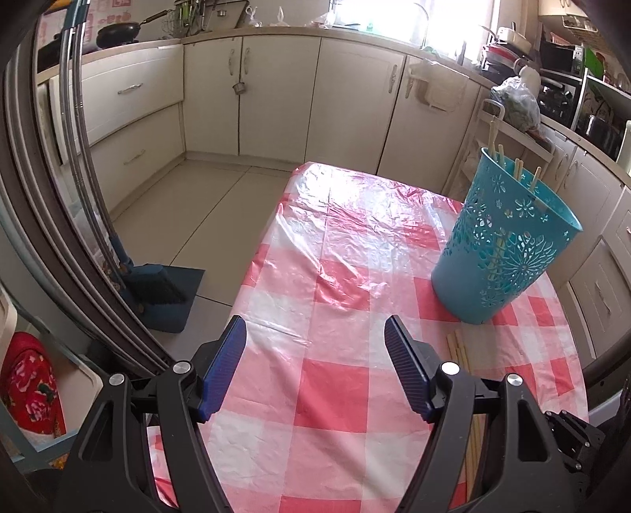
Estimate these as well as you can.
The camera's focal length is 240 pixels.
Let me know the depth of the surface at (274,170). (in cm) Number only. 126.4
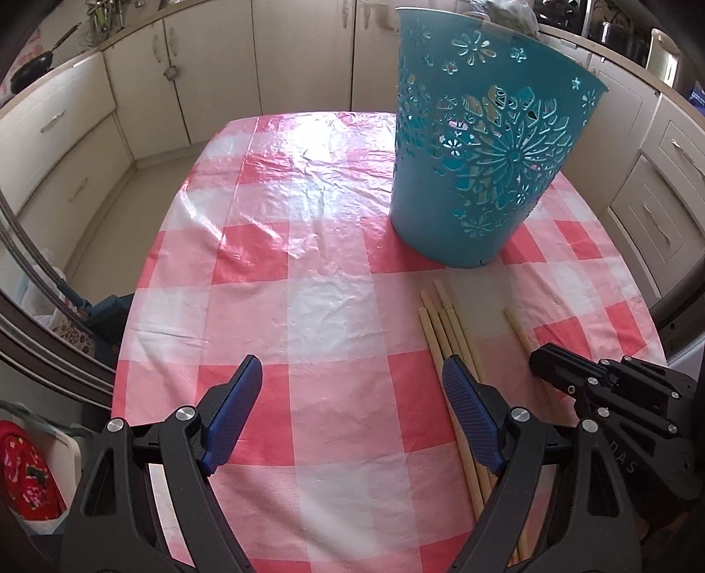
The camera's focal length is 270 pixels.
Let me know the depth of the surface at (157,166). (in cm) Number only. 100.9
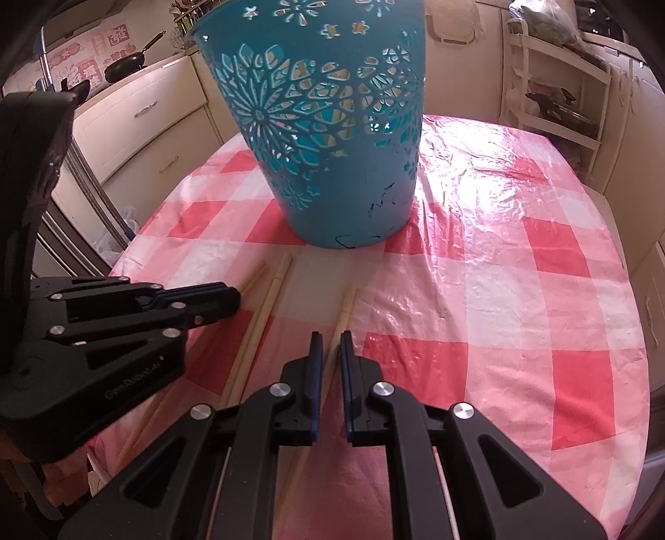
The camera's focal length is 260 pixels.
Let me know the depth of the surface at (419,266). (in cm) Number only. 15.1
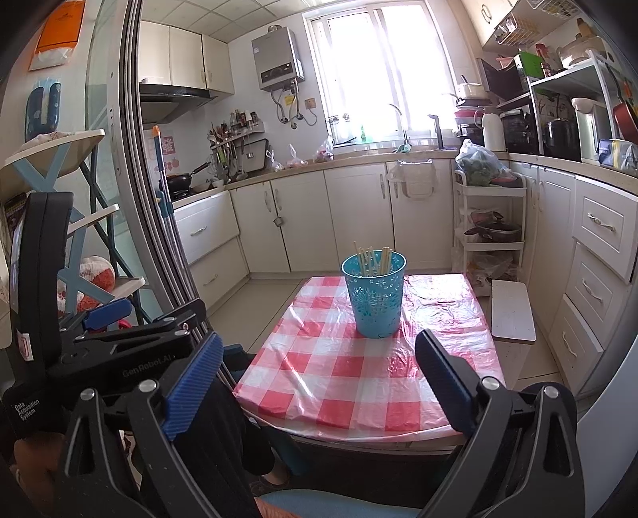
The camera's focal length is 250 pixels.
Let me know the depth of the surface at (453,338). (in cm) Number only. 44.6
